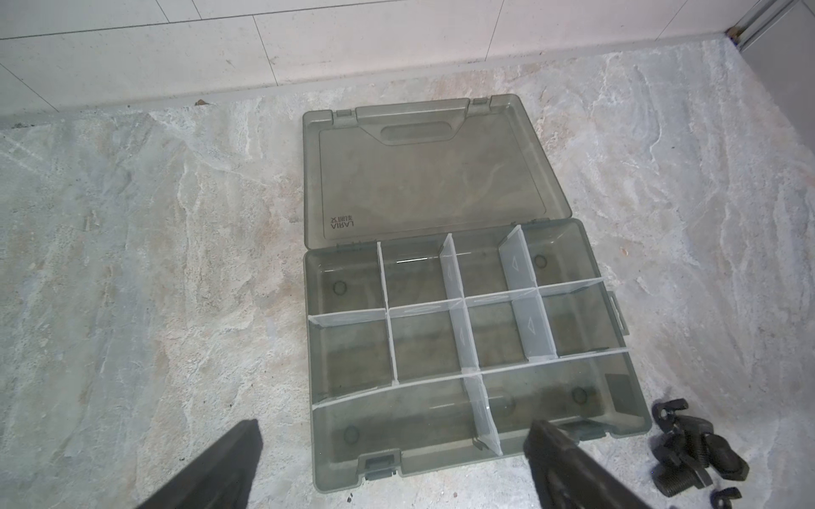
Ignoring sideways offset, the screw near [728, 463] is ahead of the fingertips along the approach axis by 100 mm.
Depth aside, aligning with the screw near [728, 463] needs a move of 318 mm right and 190 mm down.
